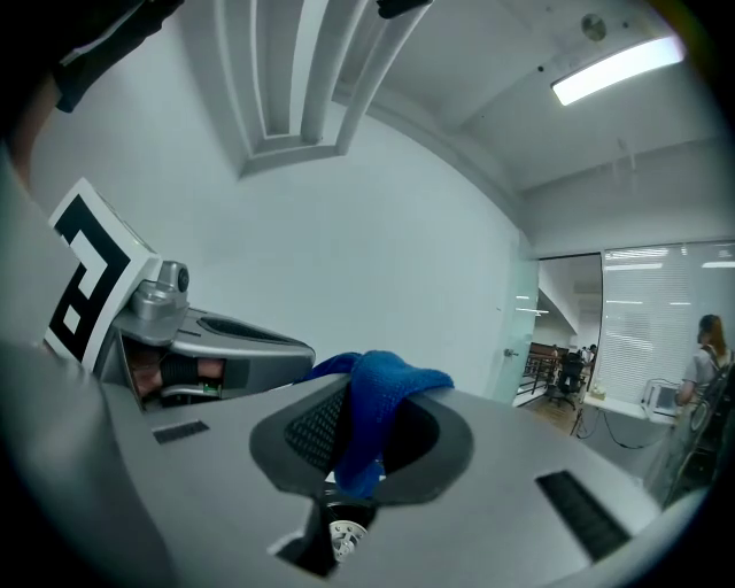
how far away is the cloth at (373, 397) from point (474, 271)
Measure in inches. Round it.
63

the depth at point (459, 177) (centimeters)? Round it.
136

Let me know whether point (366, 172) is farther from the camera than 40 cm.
yes

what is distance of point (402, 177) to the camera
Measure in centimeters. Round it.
113

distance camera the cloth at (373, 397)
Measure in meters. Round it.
0.08

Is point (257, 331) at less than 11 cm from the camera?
no

